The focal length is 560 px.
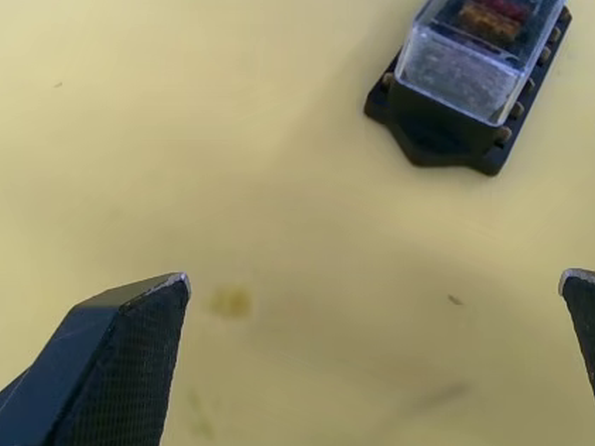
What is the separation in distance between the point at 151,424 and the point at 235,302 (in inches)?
2.82

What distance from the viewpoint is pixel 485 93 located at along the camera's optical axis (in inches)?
6.73

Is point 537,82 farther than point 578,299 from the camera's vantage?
Yes

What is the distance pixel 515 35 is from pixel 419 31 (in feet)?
0.103

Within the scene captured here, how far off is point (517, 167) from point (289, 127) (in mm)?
81

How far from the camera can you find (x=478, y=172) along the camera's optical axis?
0.623ft

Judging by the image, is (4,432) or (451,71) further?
(451,71)

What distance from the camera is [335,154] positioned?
18.9 centimetres

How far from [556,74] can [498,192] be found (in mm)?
68

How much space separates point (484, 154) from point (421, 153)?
2.1 centimetres

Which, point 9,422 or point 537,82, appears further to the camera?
point 537,82

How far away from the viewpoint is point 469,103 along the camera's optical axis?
6.87 inches

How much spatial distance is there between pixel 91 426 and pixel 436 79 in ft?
0.483

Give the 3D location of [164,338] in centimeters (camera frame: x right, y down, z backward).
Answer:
(-2.2, 1.9, -9.2)

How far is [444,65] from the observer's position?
17.3 cm

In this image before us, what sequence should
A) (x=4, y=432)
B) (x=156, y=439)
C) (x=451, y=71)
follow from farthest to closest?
(x=451, y=71) → (x=156, y=439) → (x=4, y=432)

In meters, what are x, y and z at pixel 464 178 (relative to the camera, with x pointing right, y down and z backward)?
(0.057, -0.015, -0.188)

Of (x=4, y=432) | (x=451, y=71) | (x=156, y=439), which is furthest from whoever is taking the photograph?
(x=451, y=71)

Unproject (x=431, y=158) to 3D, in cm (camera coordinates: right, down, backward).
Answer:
(4.5, -2.2, -18.6)

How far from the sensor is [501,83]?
16.7cm

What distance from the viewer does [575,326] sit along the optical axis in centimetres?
9.8

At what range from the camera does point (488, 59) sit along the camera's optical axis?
166 mm

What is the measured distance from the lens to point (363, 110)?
200mm
